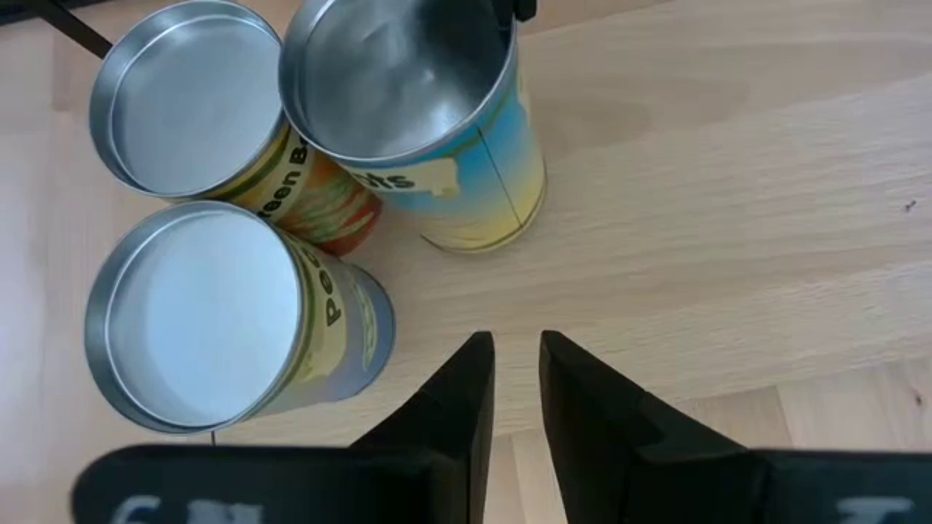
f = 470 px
> If sunlight bounced off a mirror at the blue-and-yellow can at column 423, row 118 and landed on the red-labelled can at column 184, row 95, which way in the frame would the reflected light travel, left or right?
Left.
> If only the gripper can be moved, which way, left or right, should it go in the camera image to line up with the red-labelled can at column 184, row 95?
Left.
